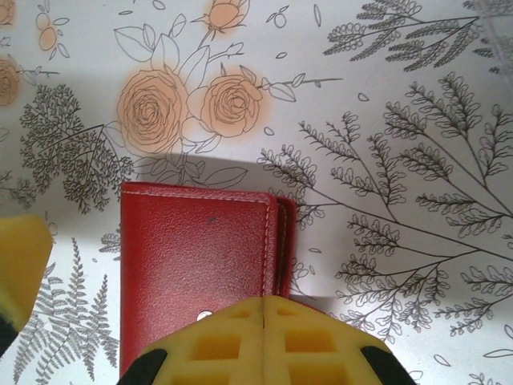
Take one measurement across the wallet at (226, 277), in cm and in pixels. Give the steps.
Actual span ≈ 7.4 cm
Edge pixels: (121, 277), (290, 278)
Span in the image = √((290 − 121)² + (278 − 277)²) = 169 px
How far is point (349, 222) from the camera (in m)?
0.12
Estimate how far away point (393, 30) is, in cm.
10.9
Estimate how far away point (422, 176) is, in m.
0.11
